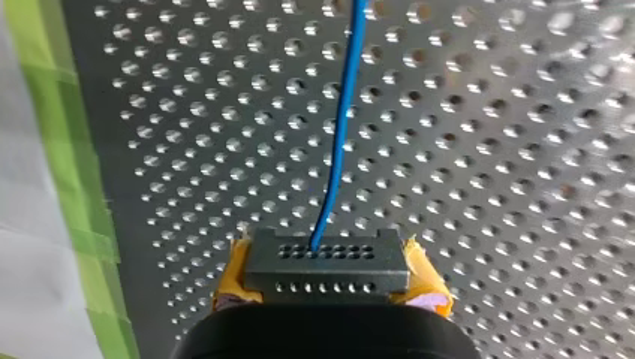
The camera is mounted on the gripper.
Can you tell how far the perforated desk at column 524, row 150 is from the camera?
(a) 227 millimeters
(b) 439 millimeters
(a) 227 millimeters
Does point column 605, row 147 sit beyond the 500 millimeters mark from the camera?
(a) No
(b) Yes
(a) No
Now find how far point column 66, row 255 is from point column 232, row 111.
(a) 217 millimeters
(b) 104 millimeters
(c) 72 millimeters
(d) 150 millimeters
(a) 217 millimeters
Point column 599, row 50 and point column 247, row 17: which is further from the camera?
(a) point column 599, row 50
(b) point column 247, row 17
(b) point column 247, row 17
Estimate how far from the lens point column 462, row 77 is.
(a) 214 millimeters
(b) 117 millimeters
(a) 214 millimeters
In this picture, how far from the camera is point column 232, row 111?
(a) 508 millimeters
(b) 258 millimeters
(b) 258 millimeters
Is point column 66, row 255 nearer to the point the photo was taken from than point column 550, row 202?
(a) Yes
(b) No
(b) No
Give me the direct distance from the perforated desk at column 524, row 150 to point column 247, row 17.
(a) 154 millimeters
(b) 33 millimeters
(c) 71 millimeters
(d) 333 millimeters
(a) 154 millimeters
